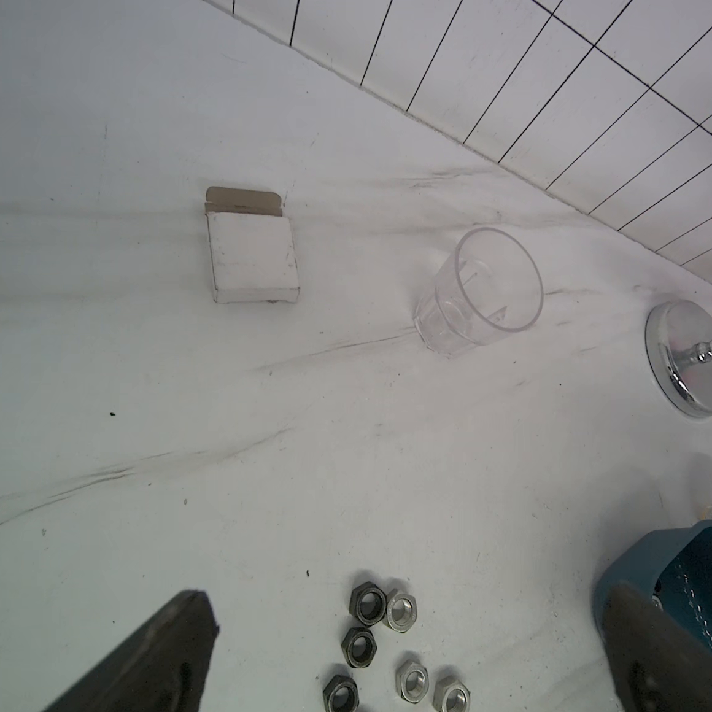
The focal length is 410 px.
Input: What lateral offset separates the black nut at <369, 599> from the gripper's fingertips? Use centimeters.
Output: 1.6 cm left
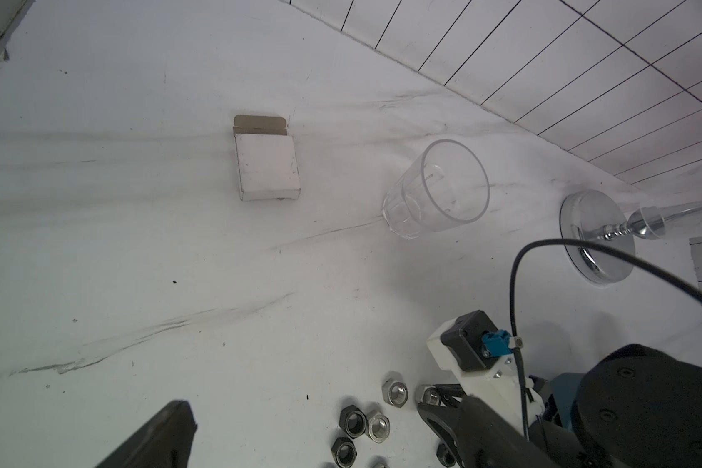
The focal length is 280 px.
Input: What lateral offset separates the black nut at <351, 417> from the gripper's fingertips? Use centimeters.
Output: 3.8 cm right
